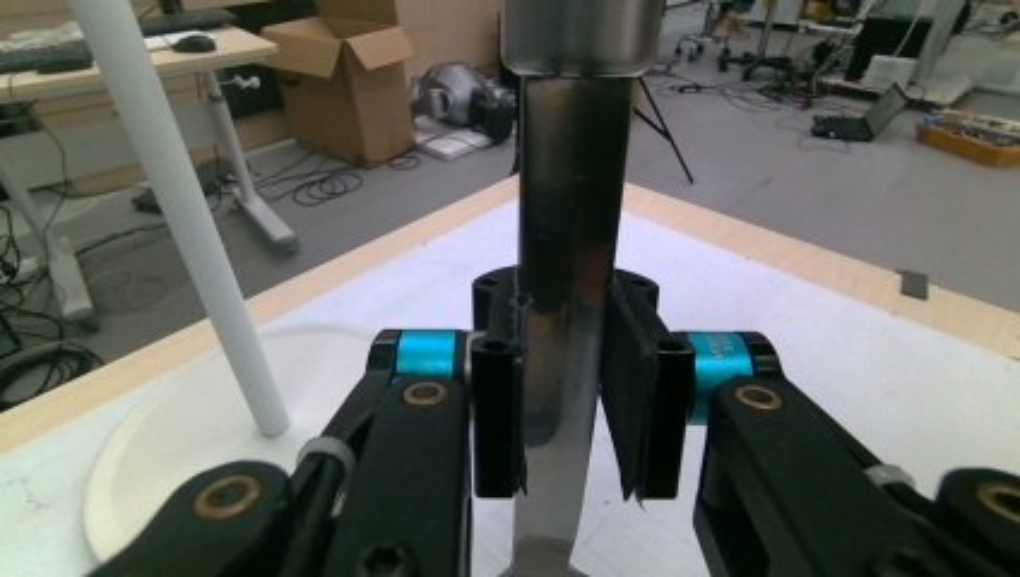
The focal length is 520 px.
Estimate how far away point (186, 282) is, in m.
1.593
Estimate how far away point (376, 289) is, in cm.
47.7
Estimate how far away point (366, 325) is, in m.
0.436
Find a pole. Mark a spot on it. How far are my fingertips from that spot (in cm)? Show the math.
Where the fingertips would meet: pixel (554, 322), depth: about 11.4 cm
Pole: pixel (181, 217), depth: about 24.0 cm
Ahead = object depth - fingertip depth = 24.0 - 11.4 = 12.6 cm
Right of the fingertips: about -16.2 cm
Down from the fingertips: about -4.0 cm
Straight-line distance = sqrt(ahead^2 + right^2 + down^2) = sqrt(12.6^2 + (-16.2)^2 + (-4.0)^2) = 20.9 cm
